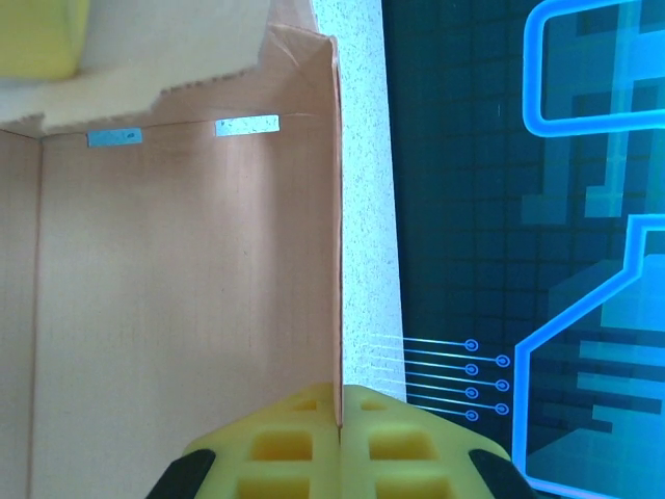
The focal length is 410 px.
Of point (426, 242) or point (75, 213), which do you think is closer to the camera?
point (75, 213)

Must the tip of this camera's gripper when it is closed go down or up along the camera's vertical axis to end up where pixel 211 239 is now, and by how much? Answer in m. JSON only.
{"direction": "up", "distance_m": 0.039}

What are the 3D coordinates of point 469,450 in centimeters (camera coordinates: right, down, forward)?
(2.1, 3.0, 6.2)

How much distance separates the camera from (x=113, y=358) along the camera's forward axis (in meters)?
0.13

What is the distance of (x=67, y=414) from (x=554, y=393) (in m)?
0.54

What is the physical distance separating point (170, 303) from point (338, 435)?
0.260 feet

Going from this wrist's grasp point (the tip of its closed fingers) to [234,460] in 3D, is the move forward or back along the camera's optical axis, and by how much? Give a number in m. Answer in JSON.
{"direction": "back", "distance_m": 0.032}

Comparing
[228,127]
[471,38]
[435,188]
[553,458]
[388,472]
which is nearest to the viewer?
[388,472]

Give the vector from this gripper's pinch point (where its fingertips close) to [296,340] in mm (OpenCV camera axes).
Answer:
(-12, -9, 26)

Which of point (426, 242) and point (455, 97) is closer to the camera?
point (455, 97)

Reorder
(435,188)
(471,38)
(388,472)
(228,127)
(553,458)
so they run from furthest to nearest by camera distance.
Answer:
(553,458)
(435,188)
(471,38)
(228,127)
(388,472)

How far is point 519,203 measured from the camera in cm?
46.2

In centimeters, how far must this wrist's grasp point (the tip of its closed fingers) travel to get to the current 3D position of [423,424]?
2.7

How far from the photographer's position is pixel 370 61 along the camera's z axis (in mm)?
410

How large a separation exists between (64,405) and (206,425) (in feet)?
0.16

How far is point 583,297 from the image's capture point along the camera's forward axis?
465mm

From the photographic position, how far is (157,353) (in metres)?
0.13

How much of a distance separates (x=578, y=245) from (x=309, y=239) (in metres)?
0.44

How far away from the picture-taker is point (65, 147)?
0.410 feet

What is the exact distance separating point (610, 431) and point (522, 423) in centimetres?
10.0

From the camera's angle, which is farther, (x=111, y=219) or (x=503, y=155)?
(x=503, y=155)

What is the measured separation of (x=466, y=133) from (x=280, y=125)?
40.2 cm

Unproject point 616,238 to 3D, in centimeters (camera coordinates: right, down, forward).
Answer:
(30.5, -1.6, 43.5)

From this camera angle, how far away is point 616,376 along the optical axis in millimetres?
476

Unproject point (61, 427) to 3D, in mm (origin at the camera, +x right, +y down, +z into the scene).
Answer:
(-90, 58, 133)

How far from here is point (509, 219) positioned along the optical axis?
472mm

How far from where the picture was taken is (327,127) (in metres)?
0.11
